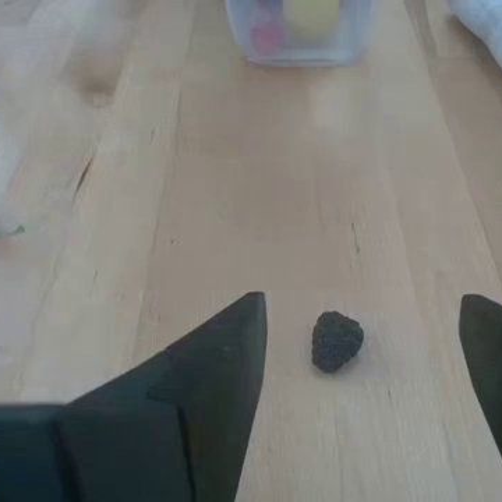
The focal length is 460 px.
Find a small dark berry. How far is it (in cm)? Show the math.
Location: (336, 329)
Opposite edges: (338, 313), (338, 368)
Apparent size = 368 - 313 = 55 px
Actual size ≈ 2.5 cm
Depth = focal length · actual size / apparent size = 460 · 2.5 / 55 = 20.9 cm
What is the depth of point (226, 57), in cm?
35.8
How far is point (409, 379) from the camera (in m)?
0.209
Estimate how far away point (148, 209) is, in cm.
26.7
